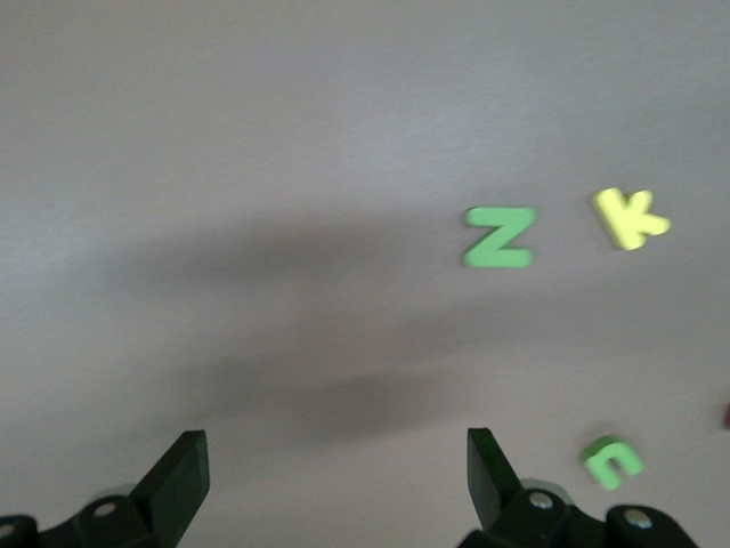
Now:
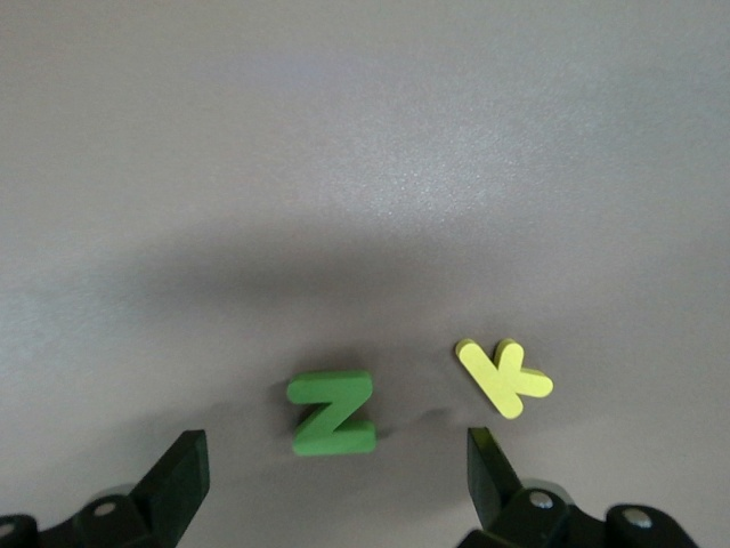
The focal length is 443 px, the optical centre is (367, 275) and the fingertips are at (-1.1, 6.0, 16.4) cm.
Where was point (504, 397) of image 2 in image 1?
[630, 233]
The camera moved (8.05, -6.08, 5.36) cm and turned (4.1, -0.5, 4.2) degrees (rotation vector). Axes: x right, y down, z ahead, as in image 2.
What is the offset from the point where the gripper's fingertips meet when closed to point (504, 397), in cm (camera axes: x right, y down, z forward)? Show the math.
Same point in image 1: (630, 233)
Lens distortion: small
Without the rotation = (630, 233) rotated by (-4.1, 0.5, -4.2) degrees = (631, 245)
Shift in y = 245 - 397 = -152 px
Pixels from centre = 245 - 275 = -30 px
Depth = (focal length · move down - pixels from centre · move ahead) / shift = (443 · (-6.08) - (-30) · 5.36) / (-152) = (-2693.44 - (-160.8)) / (-152) = -2532.64 / (-152) = 16.7 cm
Right of the camera = (x - centre x) · depth / focal length = (504 - 367) · 16.7 / 443 = 5.2 cm
Down from the camera = (y - centre y) · depth / focal length = (397 - 275) · 16.7 / 443 = 4.6 cm
Offset = (right, down, depth) - fingertips = (5.2, 4.6, 16.7) - (-1.1, 6.0, 16.4) = (6.3, -1.4, 0.3) cm
Would closing now pinch that exact spot? no
